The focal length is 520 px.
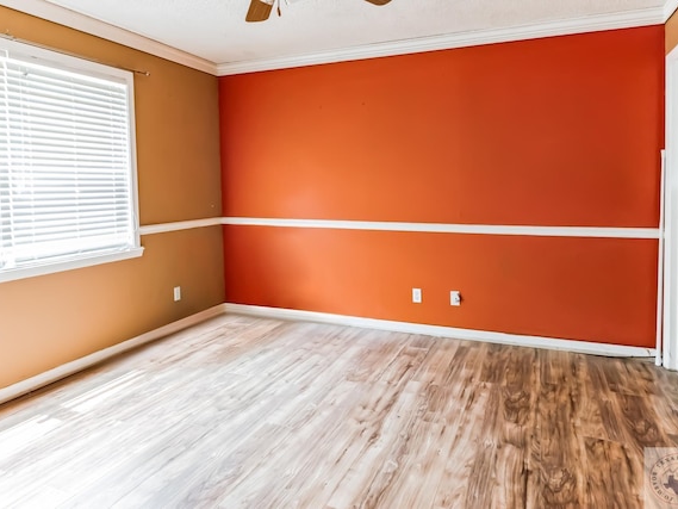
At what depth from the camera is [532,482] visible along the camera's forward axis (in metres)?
2.19

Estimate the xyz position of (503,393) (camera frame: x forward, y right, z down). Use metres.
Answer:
(3.13, 0.99, 0.84)

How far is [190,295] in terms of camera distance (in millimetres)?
4710

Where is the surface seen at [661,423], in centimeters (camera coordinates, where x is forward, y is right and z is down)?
(269, 167, 88)

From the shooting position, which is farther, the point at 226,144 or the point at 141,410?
the point at 226,144

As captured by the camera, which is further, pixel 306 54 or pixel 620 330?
pixel 306 54

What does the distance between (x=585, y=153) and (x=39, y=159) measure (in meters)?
3.72

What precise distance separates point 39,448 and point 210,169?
2997mm

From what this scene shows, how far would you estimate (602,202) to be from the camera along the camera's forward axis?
3728 millimetres

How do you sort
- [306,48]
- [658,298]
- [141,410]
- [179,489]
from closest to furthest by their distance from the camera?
1. [179,489]
2. [141,410]
3. [658,298]
4. [306,48]

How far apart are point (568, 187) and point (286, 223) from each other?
243 cm

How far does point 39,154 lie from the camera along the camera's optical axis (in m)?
3.26

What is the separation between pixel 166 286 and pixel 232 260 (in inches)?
35.2

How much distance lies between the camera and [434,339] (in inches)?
167

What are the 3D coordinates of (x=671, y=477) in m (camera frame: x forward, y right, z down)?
(2.21, 1.41, 0.95)

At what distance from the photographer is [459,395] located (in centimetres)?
312

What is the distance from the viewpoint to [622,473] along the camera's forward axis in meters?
2.24

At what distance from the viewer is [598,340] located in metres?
3.82

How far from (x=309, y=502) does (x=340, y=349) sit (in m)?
1.93

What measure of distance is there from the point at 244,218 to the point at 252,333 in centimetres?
121

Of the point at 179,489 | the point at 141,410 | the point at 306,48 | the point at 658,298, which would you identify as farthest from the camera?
the point at 306,48

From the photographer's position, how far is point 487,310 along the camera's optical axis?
13.6ft

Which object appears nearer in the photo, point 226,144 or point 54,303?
point 54,303
